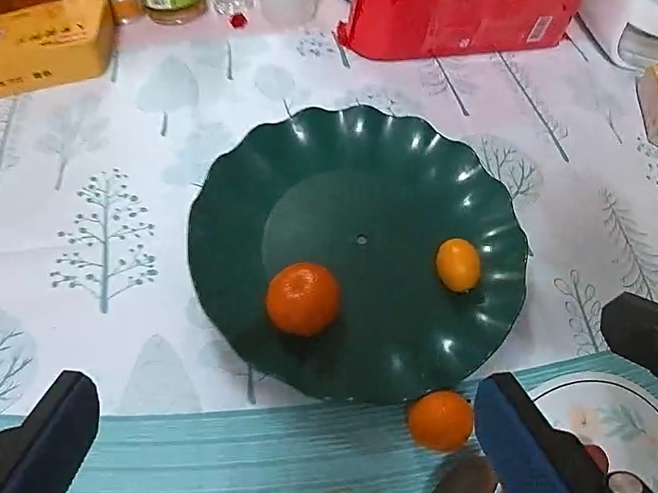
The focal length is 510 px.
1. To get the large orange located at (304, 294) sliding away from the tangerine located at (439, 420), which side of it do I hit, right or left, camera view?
right
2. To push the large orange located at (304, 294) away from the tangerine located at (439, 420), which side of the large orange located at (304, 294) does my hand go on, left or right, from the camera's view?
right
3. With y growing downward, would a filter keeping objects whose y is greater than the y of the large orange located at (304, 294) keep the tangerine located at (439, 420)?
yes
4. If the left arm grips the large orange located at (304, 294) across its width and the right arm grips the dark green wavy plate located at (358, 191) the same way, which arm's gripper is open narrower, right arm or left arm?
left arm
